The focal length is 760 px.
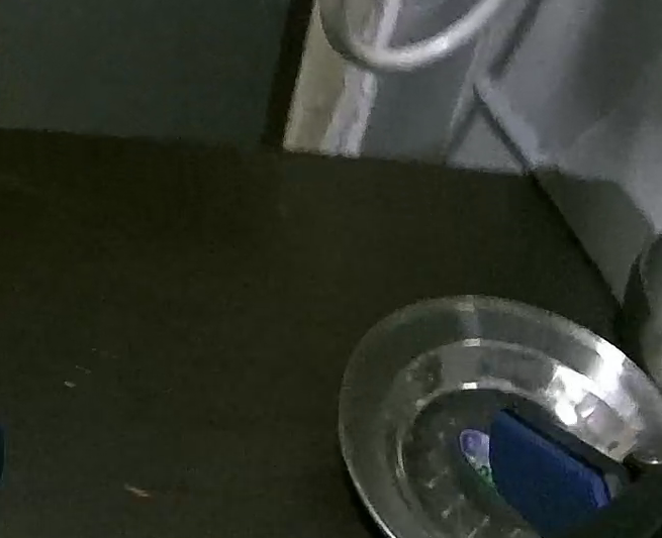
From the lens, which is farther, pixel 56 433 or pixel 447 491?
pixel 447 491

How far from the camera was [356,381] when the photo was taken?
0.939ft

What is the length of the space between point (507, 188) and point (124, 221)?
9.56 inches

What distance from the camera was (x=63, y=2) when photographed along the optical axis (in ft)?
3.066

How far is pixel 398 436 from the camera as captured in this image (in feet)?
0.955

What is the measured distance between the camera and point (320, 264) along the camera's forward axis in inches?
14.59

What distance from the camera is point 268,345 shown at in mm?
322

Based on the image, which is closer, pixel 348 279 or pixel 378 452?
pixel 378 452

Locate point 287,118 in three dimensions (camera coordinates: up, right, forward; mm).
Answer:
(161, -45, 798)

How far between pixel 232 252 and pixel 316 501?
5.44 inches

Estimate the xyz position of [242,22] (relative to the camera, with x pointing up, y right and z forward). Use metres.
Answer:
(0.346, -0.121, 1.017)

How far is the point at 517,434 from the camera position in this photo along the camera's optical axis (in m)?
0.133

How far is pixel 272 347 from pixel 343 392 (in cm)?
5.1

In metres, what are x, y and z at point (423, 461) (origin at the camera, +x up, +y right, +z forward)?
(-0.076, 0.038, 0.291)

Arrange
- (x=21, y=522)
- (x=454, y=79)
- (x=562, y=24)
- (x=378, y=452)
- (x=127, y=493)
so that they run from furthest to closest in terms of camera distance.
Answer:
(x=454, y=79) → (x=562, y=24) → (x=378, y=452) → (x=127, y=493) → (x=21, y=522)

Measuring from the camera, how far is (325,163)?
0.442 metres

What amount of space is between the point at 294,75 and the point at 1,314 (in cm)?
54.6

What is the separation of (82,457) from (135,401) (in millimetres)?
34

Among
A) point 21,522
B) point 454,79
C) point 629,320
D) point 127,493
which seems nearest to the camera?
point 21,522

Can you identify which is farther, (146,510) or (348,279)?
(348,279)

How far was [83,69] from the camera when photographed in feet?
3.302

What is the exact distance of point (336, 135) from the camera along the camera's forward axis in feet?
2.476

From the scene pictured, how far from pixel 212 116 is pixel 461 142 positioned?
492 millimetres
